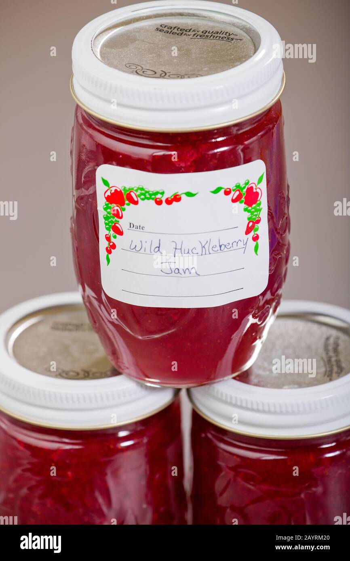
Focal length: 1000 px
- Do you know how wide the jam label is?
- Approximately 5.5 cm
